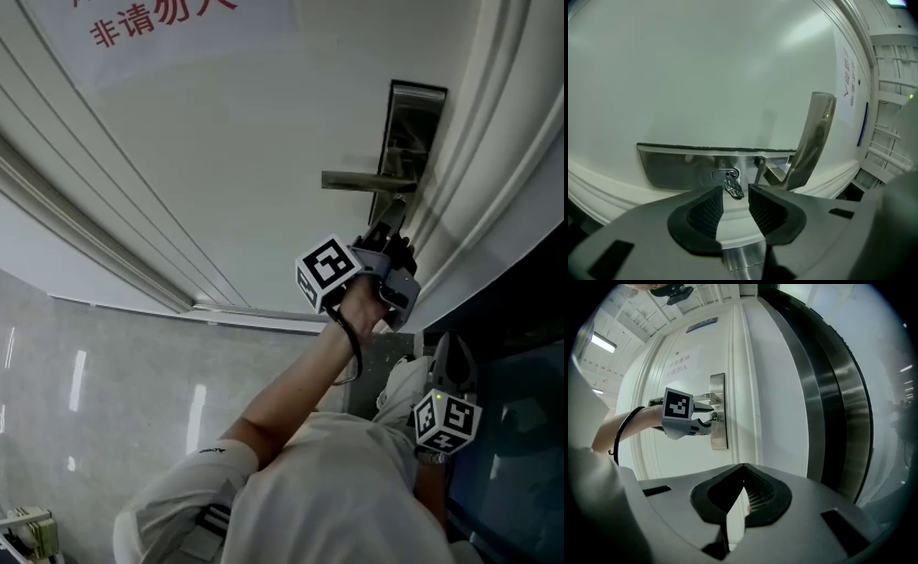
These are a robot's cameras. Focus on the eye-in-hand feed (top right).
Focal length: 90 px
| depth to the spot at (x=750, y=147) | 13cm |
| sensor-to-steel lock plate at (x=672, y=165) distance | 10cm |
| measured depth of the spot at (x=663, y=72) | 7cm |
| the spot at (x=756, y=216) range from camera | 8cm |
